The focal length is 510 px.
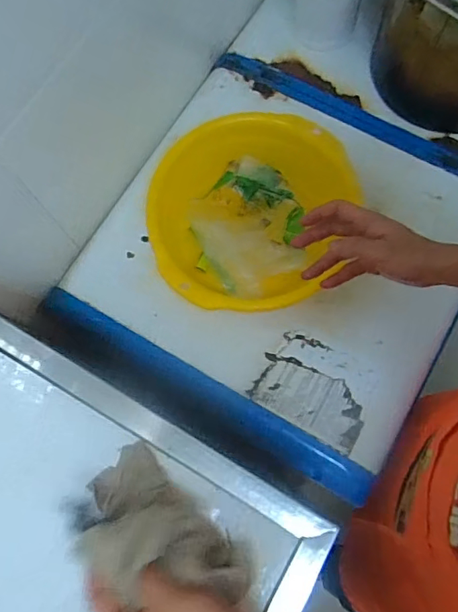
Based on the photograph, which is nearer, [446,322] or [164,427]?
[164,427]

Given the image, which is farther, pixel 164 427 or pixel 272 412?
pixel 272 412

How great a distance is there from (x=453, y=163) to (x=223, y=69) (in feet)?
1.380

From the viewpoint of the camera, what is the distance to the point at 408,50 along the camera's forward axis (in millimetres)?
715

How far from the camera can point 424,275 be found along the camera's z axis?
0.528 metres

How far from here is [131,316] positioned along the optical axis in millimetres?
764

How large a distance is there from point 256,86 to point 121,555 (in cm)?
75.5

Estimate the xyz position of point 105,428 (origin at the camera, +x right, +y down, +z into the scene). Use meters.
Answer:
(-0.116, 0.115, 0.485)

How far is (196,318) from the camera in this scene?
75.4 cm

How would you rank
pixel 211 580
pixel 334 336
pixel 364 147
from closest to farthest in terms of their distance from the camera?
pixel 211 580, pixel 334 336, pixel 364 147

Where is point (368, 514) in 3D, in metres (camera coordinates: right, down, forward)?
(0.216, 0.324, 0.791)

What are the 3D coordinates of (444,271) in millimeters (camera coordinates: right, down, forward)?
(225, -36, 528)

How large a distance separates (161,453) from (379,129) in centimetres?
64.9

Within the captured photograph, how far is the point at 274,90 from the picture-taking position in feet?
2.819

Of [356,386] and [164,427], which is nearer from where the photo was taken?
[164,427]

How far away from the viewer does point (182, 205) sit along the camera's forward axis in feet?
2.453

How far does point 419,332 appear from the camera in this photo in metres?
0.722

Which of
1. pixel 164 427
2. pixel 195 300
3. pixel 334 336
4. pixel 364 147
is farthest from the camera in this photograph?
pixel 364 147

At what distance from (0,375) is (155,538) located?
231mm

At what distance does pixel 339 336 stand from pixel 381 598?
0.369 meters

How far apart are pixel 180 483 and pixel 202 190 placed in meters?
0.445

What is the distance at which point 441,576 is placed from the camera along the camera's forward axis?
0.519m

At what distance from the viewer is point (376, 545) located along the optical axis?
74.1 centimetres
